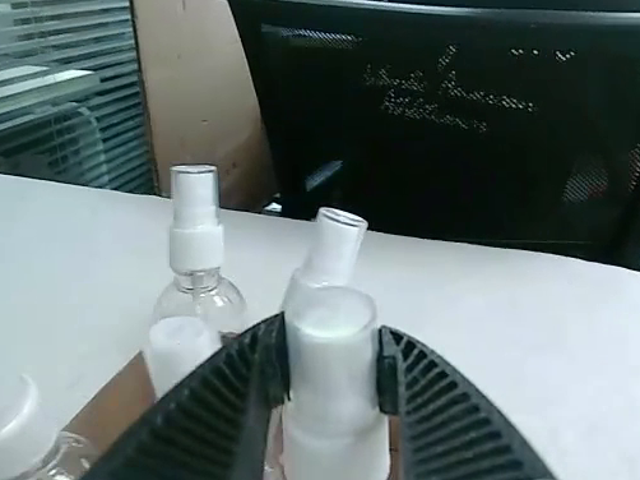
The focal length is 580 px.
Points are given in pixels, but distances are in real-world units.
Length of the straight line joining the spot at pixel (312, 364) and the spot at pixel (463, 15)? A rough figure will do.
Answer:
Straight line: 0.38 metres.
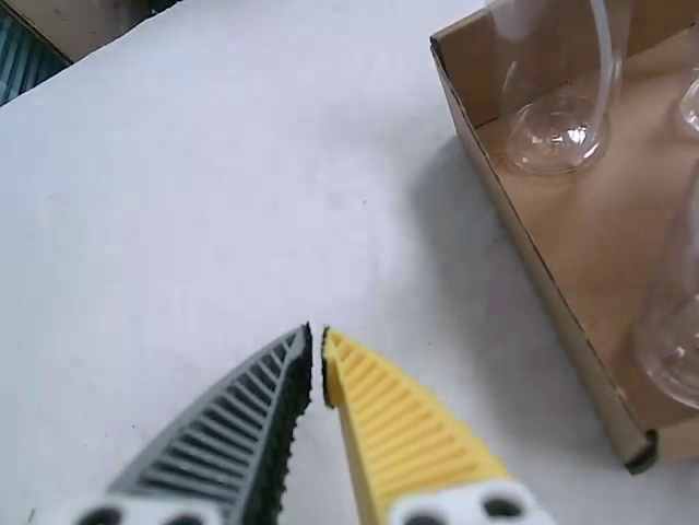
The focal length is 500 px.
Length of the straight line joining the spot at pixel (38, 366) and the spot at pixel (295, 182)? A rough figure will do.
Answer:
Straight line: 0.17 metres.
